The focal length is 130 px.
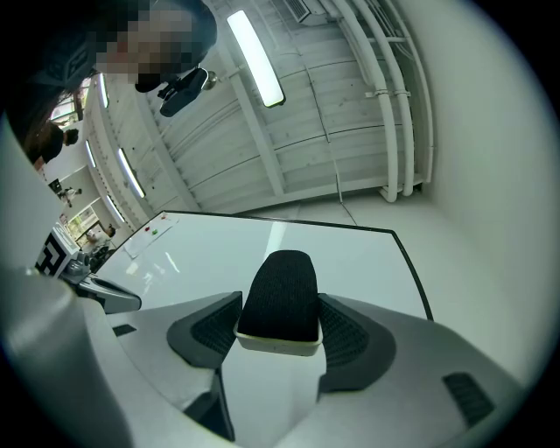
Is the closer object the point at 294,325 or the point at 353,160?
the point at 294,325

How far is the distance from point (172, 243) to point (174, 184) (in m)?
2.161

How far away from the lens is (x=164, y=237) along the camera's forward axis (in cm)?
45.3

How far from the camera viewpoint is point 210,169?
1.777 metres

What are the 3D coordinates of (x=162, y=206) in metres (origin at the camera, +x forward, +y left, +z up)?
(2.522, 2.837, 0.437)

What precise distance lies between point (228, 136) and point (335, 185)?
145.6 centimetres

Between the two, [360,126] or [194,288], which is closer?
[194,288]

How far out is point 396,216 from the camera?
94.4cm

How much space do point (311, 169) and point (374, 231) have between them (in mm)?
1269

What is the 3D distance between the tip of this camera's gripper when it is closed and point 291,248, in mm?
289

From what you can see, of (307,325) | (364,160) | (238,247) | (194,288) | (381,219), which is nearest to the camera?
(307,325)

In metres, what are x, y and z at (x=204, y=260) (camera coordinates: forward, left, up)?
(0.361, 0.232, -0.110)

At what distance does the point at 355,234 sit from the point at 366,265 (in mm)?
139

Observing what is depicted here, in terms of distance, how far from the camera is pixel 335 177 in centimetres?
148.2

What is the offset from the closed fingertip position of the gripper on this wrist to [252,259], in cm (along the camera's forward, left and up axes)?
(25.7, 7.2, -4.8)

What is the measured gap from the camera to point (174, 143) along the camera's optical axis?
5.280 feet

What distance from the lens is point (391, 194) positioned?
1051mm

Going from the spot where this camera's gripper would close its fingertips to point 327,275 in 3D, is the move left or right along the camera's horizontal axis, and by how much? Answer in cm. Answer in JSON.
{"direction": "right", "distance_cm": 12.7}

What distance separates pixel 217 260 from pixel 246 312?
12.55 inches

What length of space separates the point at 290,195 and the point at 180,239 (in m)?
1.275

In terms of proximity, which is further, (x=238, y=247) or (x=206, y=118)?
(x=206, y=118)

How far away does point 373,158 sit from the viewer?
124.3 cm

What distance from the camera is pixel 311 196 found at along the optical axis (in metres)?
1.493

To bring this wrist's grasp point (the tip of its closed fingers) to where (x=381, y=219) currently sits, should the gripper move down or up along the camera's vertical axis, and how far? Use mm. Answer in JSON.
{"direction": "up", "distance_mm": 97}

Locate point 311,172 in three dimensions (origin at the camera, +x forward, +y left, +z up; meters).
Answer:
(1.527, -0.377, 0.630)

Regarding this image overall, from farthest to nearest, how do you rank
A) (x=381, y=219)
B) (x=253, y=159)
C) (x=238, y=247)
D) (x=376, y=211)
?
(x=253, y=159), (x=376, y=211), (x=381, y=219), (x=238, y=247)

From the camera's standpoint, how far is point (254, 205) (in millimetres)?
1758
